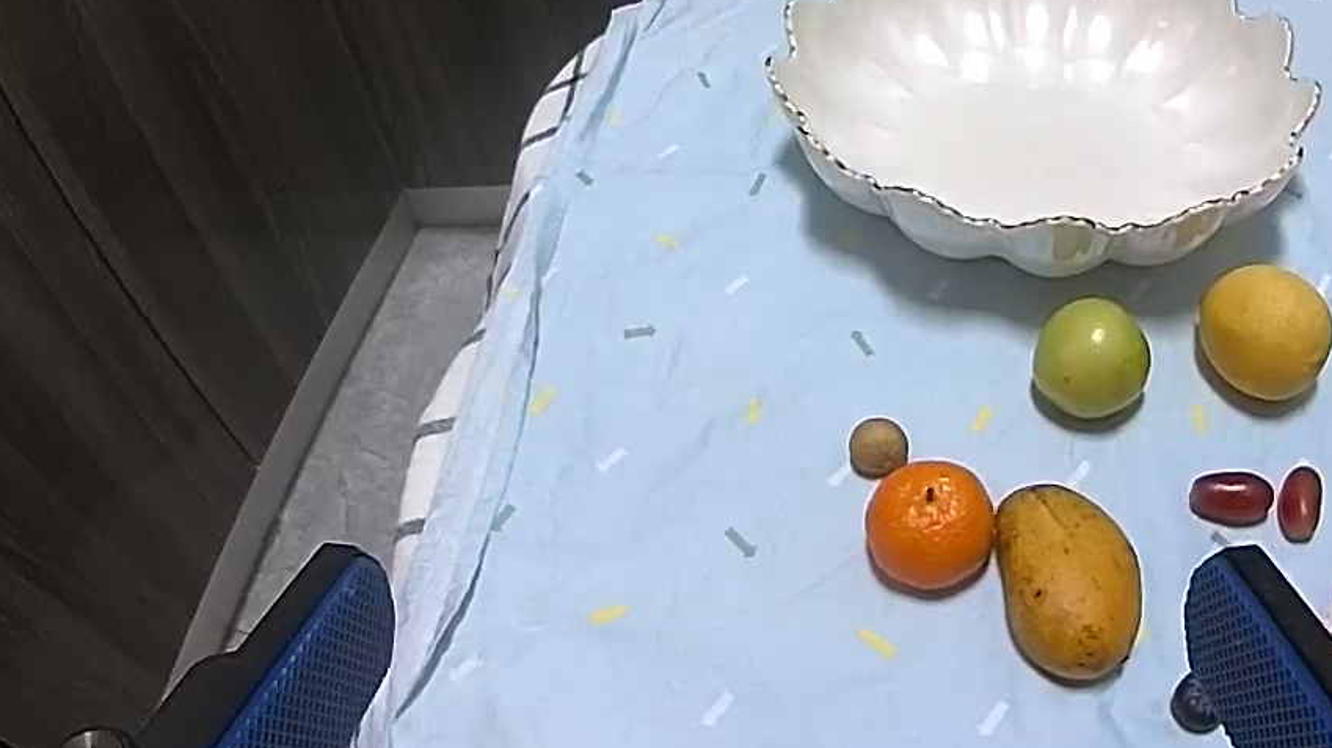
(1) If a loop walks image rows from top to bottom, which of the green apple or the mango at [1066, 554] does it hit first?
[1] the green apple
[2] the mango
Solution: 1
(2) Is the tangerine at [926, 518] less or more of a hazard to an arm working on the left side of the view than to one on the right?
[1] less
[2] more
Solution: 1
